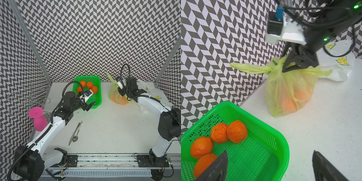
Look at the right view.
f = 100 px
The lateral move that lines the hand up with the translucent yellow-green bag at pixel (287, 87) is 8cm right.
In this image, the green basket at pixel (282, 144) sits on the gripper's right.
